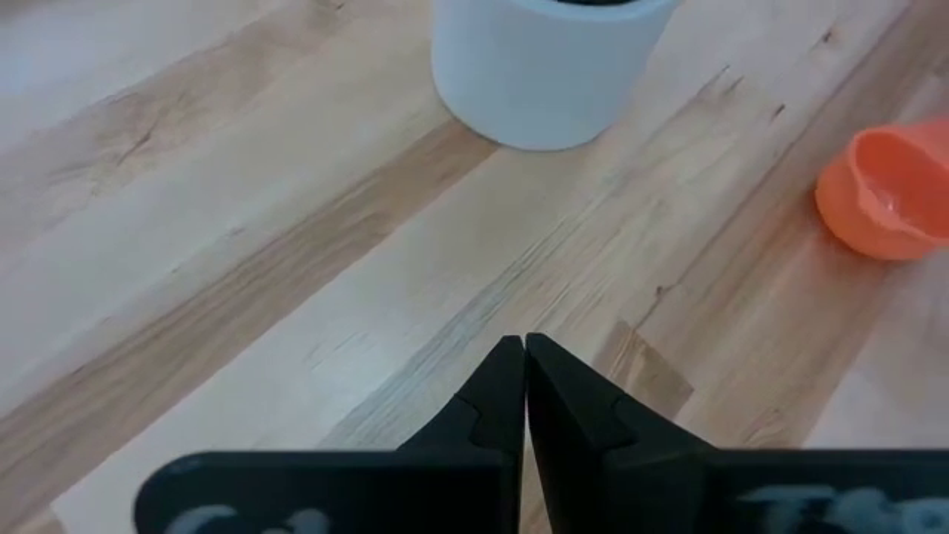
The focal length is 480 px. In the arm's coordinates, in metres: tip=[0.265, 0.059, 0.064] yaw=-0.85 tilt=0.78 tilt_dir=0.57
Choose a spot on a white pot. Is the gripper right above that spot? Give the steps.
White pot: at (539, 60)
Going straight down, the gripper lands at: (477, 406)
Gap right in the picture ~ 0.014 m
Gap up in the picture ~ 0.116 m
Picture right, in the arm's axes = (cos(yaw), sin(yaw)) = (cos(-0.85), sin(-0.85)) = (0.660, -0.751)
Picture up, in the arm's axes = (-sin(yaw), cos(yaw)) = (0.751, 0.660)
Move = gap right * picture right + gap up * picture up = 0.014 * (0.660, -0.751) + 0.116 * (0.751, 0.660) = (0.096, 0.066) m
Target = tip + move = (0.265, 0.059) + (0.096, 0.066) = (0.361, 0.125) m
Length of the move = sqrt(0.096**2 + 0.066**2) = 0.116 m
Lined up (within 0.02 m)? 0.116 >= 0.02, so no
